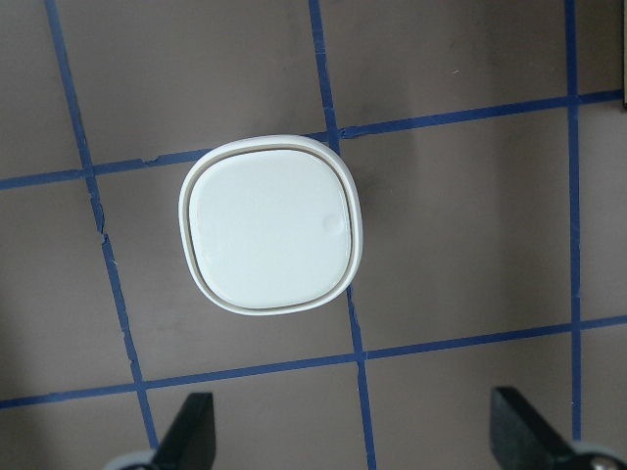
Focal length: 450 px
> Which of the spot at 466,130 and the spot at 344,167 is at the front, depth-wise?
spot at 344,167
> How far from the spot at 491,174 is the spot at 26,223, in centimeters? Leave out the unit.
46.4
> Say the depth of the spot at 468,178. Give it in centimeters. Leave out the unit.
44.8
> Work out how far the spot at 520,74 is from the camera's viewpoint. Give it in centimeters. Leave out the unit.
42.7
